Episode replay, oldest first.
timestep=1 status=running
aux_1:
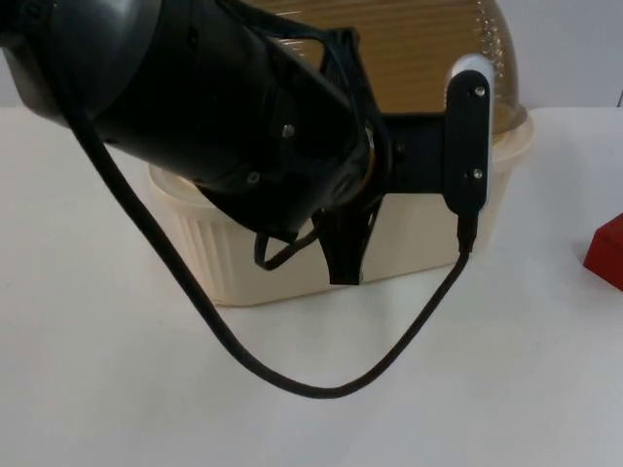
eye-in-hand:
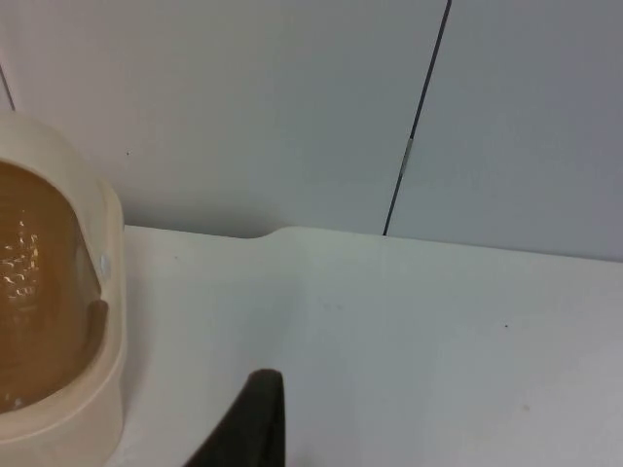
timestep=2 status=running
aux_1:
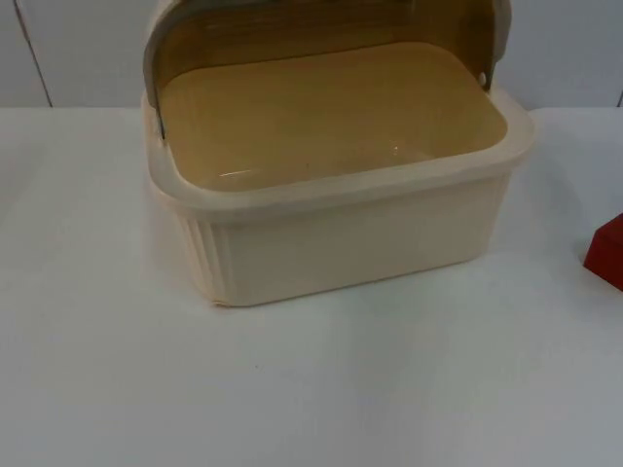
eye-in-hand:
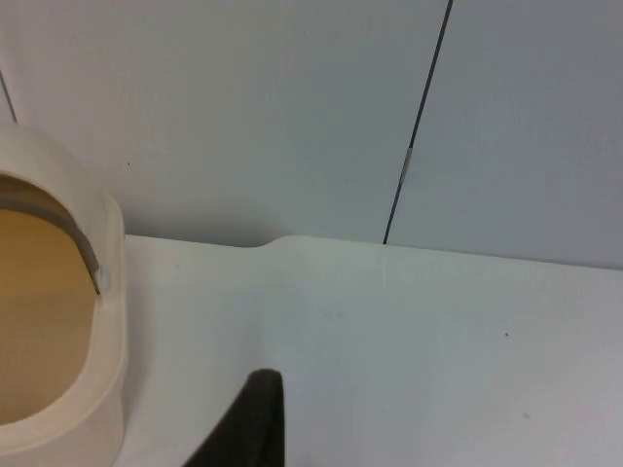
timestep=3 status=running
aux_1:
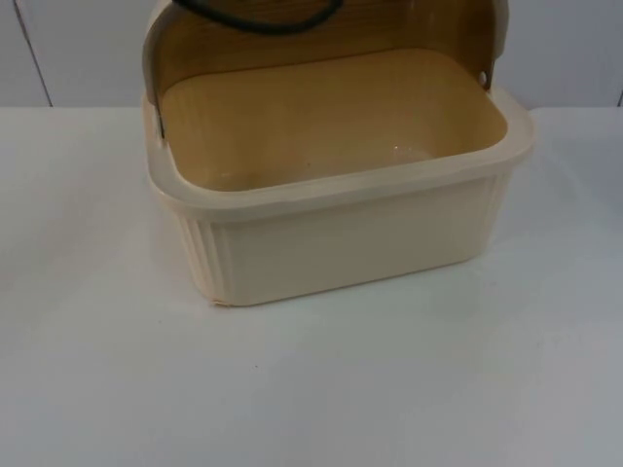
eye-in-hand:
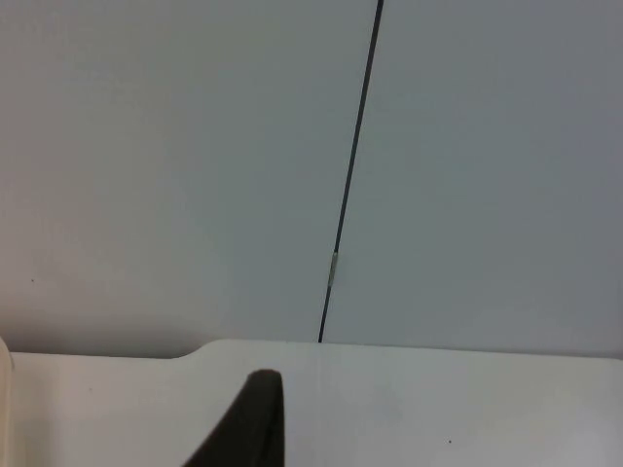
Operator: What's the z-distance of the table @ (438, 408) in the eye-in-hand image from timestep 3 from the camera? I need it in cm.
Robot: 62.3 centimetres
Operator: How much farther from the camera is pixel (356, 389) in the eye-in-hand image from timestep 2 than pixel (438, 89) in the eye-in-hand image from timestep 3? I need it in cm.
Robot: 13.7 centimetres
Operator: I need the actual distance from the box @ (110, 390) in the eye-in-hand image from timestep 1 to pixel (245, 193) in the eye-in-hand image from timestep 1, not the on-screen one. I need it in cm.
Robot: 29.7 centimetres
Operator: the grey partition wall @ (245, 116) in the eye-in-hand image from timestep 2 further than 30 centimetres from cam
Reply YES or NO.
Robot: YES
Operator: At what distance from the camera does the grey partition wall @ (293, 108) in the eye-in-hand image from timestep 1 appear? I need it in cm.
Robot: 57.2 centimetres
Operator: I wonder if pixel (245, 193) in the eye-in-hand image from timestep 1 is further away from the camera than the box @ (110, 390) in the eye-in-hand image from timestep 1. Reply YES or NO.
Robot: YES
